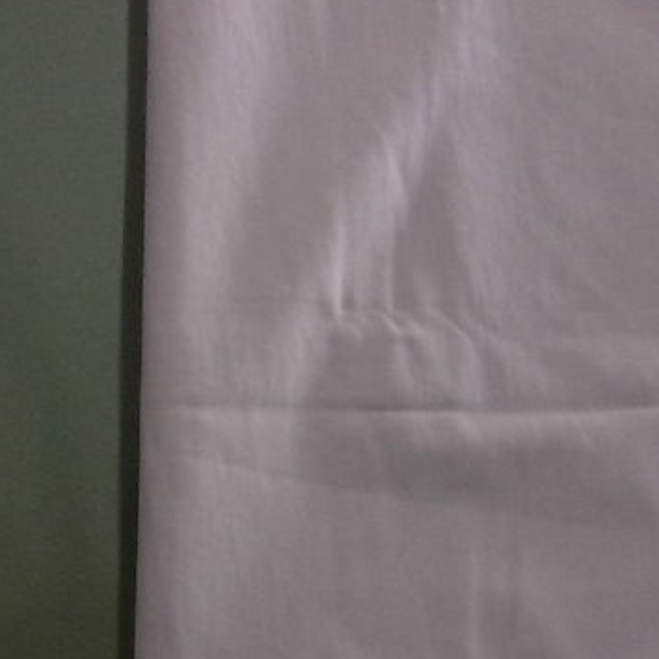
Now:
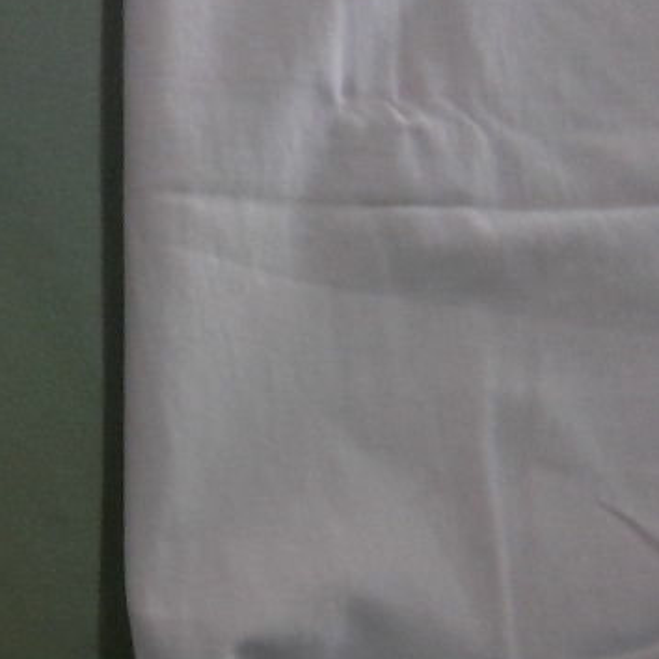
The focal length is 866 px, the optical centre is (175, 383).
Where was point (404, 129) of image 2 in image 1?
[398, 338]
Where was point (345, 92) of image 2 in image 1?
[344, 305]
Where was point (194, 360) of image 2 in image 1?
[201, 560]
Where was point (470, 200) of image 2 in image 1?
[457, 404]
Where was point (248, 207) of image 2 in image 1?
[254, 415]
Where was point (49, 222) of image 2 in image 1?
[70, 431]
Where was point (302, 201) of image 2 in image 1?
[304, 408]
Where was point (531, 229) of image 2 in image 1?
[513, 433]
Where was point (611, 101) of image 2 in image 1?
[587, 311]
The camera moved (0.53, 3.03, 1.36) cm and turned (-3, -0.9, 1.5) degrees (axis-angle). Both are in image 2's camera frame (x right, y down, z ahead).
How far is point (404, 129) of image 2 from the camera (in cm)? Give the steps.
In image 1: (398, 338)
Lens distortion: small
With the camera's turn undone = (398, 338) rotated by (3, 0.9, -1.5) degrees = (412, 286)
Parallax in y = 286 - 129 = 157 px
Pixels from centre = 286 - 383 = -97 px
Depth = (focal length × move down - pixels from centre × move ahead) / parallax = (866 × 3.03 - (-97) × 1.36) / 157 = (2623.98 - (-131.92)) / 157 = 2755.9 / 157 = 17.6 cm
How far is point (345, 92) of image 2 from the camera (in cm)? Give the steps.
In image 1: (344, 305)
Lens distortion: small
With the camera's turn undone = (344, 305) rotated by (3, 0.9, -1.5) degrees = (357, 254)
Parallax in y = 254 - 92 = 162 px
Pixels from centre = 254 - 383 = -129 px
Depth = (focal length × move down - pixels from centre × move ahead) / parallax = (866 × 3.03 - (-129) × 1.36) / 162 = (2623.98 - (-175.44)) / 162 = 2799.42 / 162 = 17.3 cm
